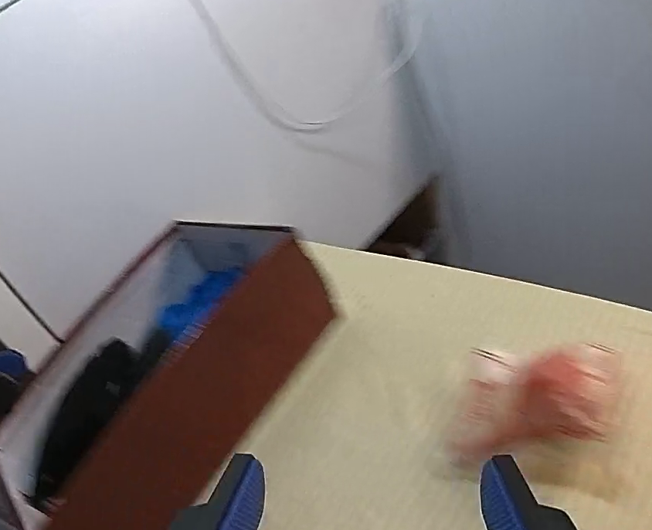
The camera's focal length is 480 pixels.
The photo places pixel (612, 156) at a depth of 557 mm.
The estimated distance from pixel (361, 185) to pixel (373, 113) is 106 mm.
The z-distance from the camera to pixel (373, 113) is 659 mm.
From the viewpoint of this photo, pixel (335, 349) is 385 mm away.
